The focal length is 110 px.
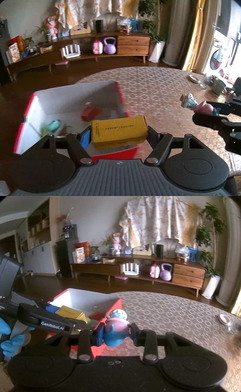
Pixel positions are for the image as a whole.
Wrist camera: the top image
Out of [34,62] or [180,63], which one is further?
[180,63]

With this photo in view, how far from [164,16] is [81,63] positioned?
5.238 feet

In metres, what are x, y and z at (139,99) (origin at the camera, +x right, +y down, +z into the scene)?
(0.077, -0.003, 0.440)

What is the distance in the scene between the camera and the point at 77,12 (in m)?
1.218

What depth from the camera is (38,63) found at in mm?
1371

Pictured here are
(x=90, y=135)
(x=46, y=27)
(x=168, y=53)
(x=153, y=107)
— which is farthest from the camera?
(x=168, y=53)

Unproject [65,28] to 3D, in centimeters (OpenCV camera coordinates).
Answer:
(-82.1, -109.7, 130.9)

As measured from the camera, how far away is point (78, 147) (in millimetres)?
80

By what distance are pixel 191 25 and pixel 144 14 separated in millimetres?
769

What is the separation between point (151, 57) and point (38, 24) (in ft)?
6.768

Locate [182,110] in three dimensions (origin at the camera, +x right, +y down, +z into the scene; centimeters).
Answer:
(25.6, 3.8, 40.7)

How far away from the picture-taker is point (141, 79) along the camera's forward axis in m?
0.542

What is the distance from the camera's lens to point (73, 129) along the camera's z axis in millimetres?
328

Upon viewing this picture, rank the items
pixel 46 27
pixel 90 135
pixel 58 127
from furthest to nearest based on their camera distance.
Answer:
pixel 46 27, pixel 58 127, pixel 90 135

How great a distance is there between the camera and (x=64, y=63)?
170.4 cm

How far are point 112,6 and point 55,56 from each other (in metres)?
1.136

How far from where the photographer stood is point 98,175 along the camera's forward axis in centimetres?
4.8

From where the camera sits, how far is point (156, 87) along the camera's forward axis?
1.658 ft

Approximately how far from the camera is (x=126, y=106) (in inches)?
16.27

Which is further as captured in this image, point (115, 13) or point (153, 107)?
point (115, 13)

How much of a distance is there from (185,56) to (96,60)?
1482 mm

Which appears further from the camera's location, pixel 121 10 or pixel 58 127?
pixel 121 10

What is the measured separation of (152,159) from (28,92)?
1723 mm
